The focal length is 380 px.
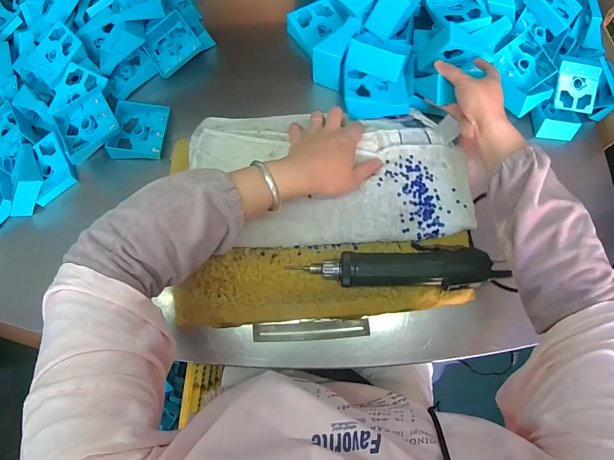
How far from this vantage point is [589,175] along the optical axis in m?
0.498

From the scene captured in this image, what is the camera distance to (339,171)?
1.354ft

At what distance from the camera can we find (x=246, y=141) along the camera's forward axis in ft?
1.531

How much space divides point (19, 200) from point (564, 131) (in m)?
0.870

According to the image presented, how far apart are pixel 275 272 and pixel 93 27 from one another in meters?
0.518

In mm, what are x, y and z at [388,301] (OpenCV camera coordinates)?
(98, 89, 444)

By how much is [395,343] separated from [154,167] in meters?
0.413

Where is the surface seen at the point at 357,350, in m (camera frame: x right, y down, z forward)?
(0.061, 0.152, 0.450)

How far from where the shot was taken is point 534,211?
0.996 feet

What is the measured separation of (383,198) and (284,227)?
125mm

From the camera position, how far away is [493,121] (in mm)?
351

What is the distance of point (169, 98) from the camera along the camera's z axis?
1.800ft

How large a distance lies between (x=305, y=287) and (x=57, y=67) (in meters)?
0.508

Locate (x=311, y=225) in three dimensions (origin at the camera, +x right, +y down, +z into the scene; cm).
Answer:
(0.5, -0.6, 45.1)

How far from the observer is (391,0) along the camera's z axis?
0.490 meters

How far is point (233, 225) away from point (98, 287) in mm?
139

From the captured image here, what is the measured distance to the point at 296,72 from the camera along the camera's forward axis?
61.4cm

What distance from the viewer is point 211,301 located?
1.448 ft
